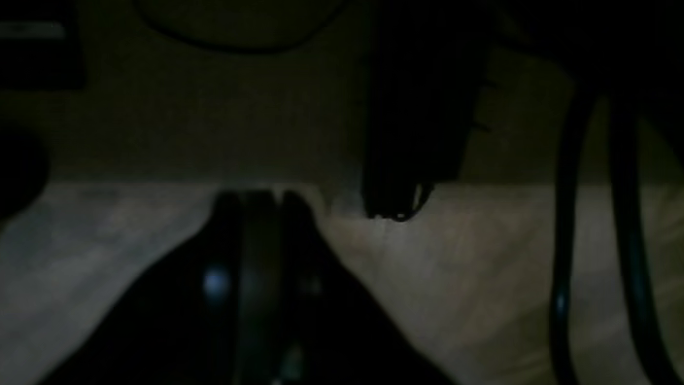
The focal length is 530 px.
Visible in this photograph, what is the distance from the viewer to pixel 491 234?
2.437ft

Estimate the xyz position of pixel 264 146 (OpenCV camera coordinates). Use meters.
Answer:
(-0.097, -0.057, 0.657)

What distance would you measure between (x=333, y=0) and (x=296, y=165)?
0.630 feet

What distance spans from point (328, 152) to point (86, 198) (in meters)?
0.329

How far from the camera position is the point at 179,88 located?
0.614 m

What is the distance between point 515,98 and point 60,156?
0.552 metres

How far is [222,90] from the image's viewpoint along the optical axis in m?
0.619

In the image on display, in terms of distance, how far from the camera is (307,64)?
614mm

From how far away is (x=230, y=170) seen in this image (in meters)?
0.670

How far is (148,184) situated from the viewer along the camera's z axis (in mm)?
670

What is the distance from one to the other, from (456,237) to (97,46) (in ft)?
1.666

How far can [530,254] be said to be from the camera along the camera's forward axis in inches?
30.06

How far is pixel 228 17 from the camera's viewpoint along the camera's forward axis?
58.3 cm

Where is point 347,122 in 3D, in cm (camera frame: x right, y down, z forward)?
(0.3, -8.2, 65.1)

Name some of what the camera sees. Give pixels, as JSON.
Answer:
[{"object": "wood-look floor", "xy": [23, 292]}]
